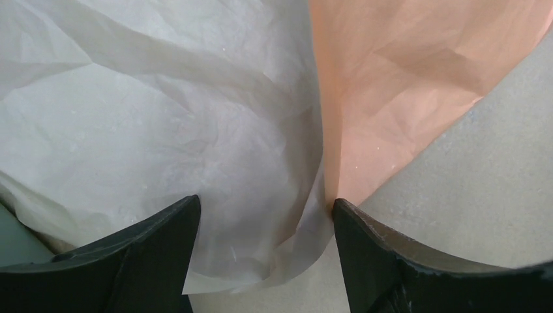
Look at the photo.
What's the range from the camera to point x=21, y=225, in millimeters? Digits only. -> 178
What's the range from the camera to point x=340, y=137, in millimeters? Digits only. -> 158
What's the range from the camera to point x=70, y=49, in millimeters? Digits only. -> 147
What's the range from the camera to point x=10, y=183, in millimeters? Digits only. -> 159
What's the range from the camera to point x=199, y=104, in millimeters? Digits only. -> 147
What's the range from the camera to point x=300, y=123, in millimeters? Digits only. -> 147
